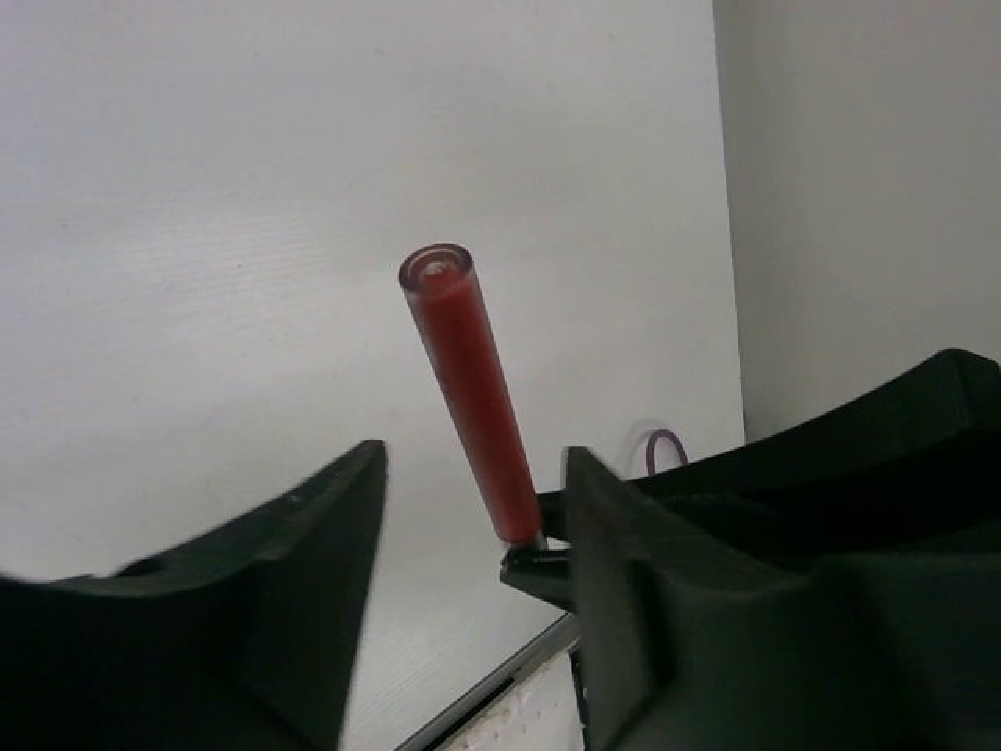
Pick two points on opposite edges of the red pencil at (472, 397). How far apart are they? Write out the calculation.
Physical size ~ 1.2 cm
Edge pixels: (448, 406), (505, 385)
Apparent size = sqrt((505 - 448)**2 + (406 - 385)**2) = 61 px
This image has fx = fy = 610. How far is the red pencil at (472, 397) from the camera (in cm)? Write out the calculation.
Distance = focal length * physical size / apparent size = 610 * 1.2 / 61 = 12.0 cm
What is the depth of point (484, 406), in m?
0.12
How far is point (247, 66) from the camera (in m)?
0.30
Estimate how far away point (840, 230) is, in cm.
65.2
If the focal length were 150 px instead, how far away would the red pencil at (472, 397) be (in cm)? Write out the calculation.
Distance = focal length * physical size / apparent size = 150 * 1.2 / 61 = 3.0 cm
